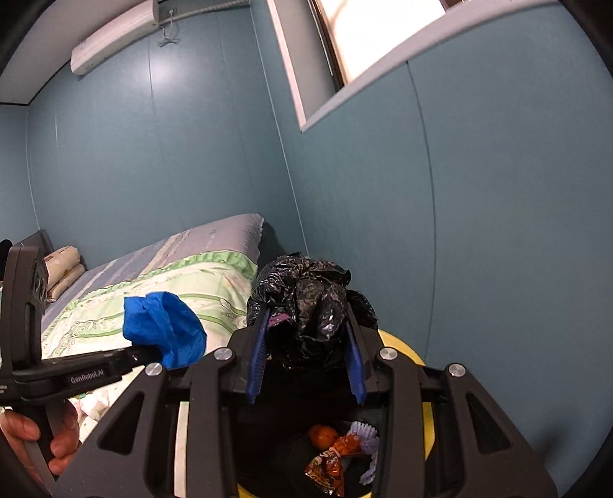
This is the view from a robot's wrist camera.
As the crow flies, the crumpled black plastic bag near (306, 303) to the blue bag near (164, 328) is 9.5 cm.
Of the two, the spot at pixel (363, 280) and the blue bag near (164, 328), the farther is the spot at pixel (363, 280).
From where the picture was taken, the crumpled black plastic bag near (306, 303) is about 11.2 cm away.
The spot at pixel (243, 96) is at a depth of 135.1 cm.
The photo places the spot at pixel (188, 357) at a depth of 13.2 cm.
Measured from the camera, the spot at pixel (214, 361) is 7.3 cm away.
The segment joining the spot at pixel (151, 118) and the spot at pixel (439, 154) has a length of 188.4 cm.
